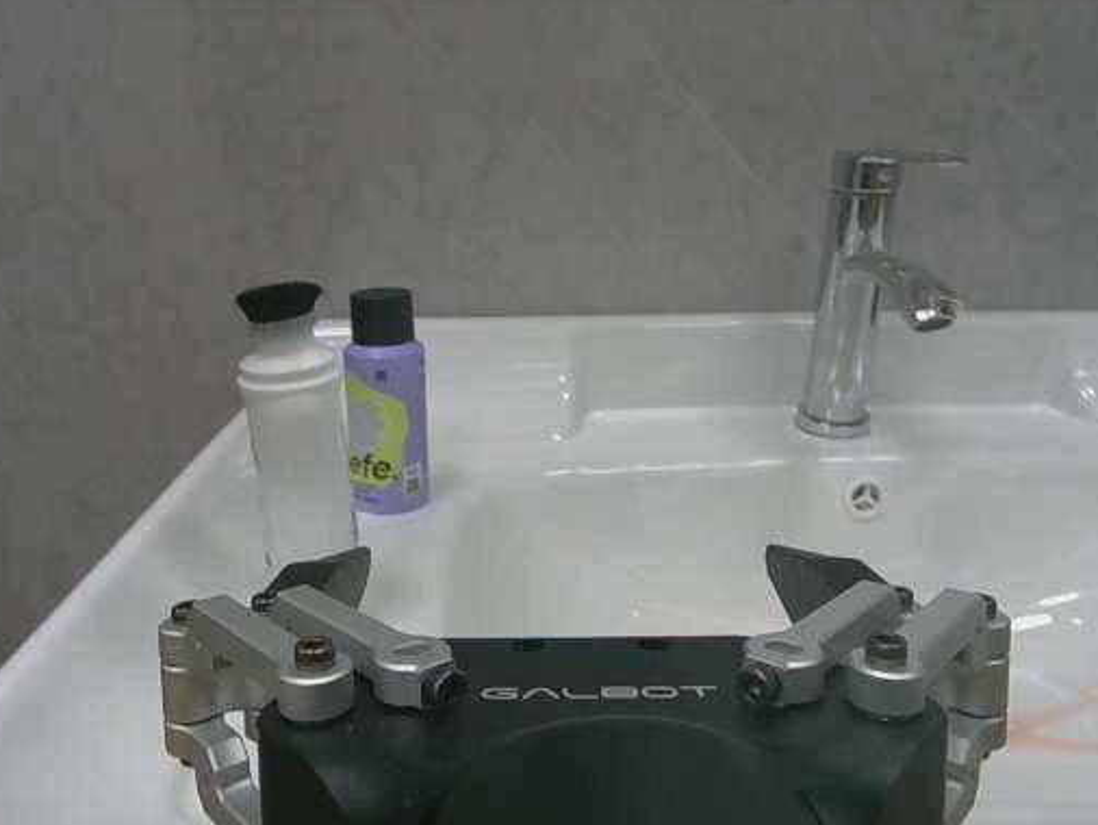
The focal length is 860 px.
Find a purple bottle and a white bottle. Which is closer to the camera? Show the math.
Purple bottle: at (387, 400), depth: about 45.3 cm
White bottle: at (289, 424), depth: about 33.1 cm
Depths: 33.1 < 45.3
Closer: white bottle
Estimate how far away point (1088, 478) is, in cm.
54.9
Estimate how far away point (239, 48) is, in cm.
58.5
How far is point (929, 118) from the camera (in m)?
0.60
